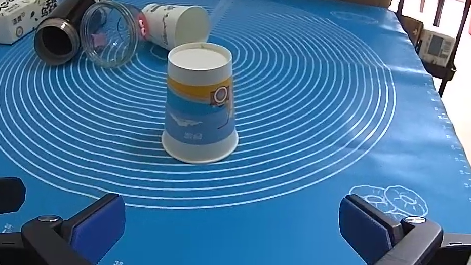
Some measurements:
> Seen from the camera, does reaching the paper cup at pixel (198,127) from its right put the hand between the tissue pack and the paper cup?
no
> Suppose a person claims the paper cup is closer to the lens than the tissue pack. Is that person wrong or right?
right
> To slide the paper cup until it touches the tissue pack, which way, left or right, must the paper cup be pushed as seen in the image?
left
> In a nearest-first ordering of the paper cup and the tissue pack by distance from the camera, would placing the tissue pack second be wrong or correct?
correct
